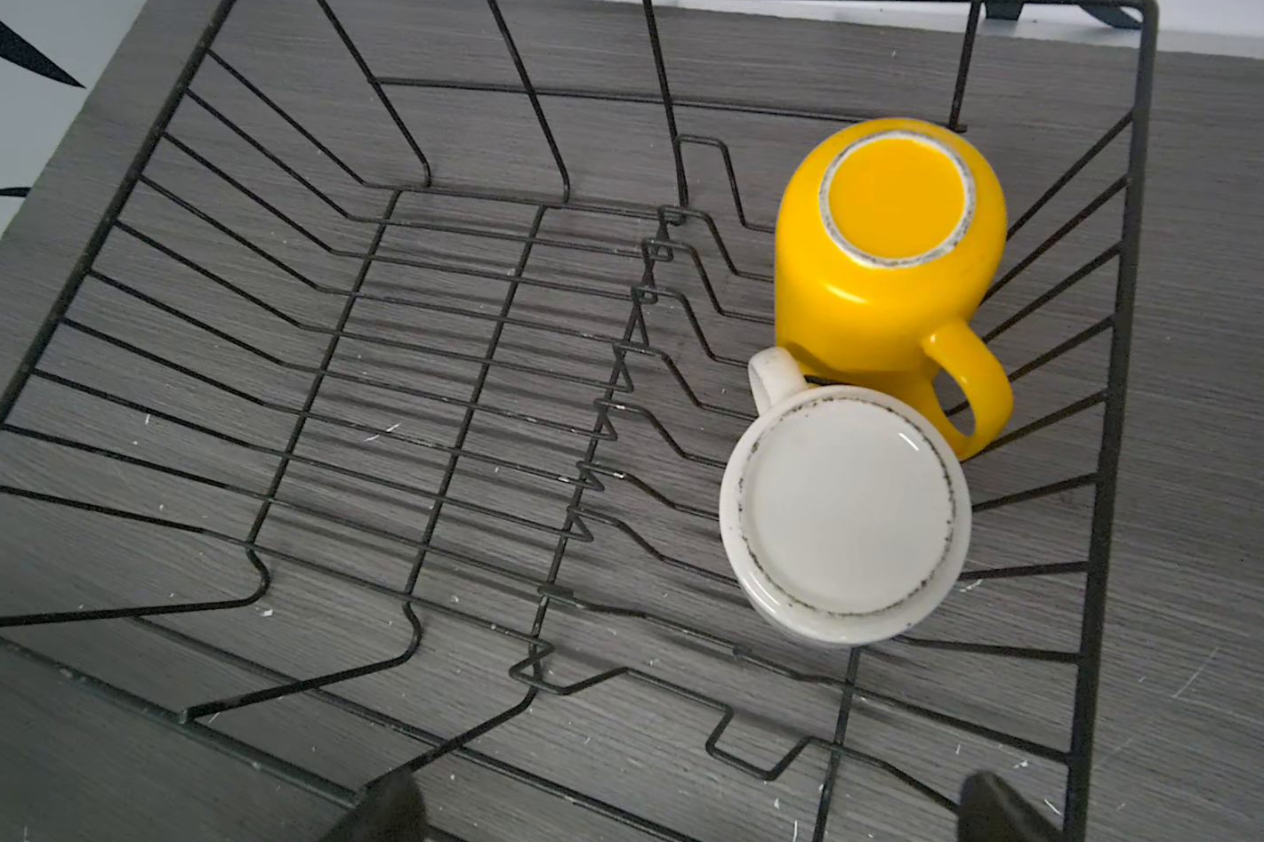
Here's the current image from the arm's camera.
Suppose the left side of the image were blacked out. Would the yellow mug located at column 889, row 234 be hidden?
no

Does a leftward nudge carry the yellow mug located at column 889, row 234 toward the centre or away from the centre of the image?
toward the centre

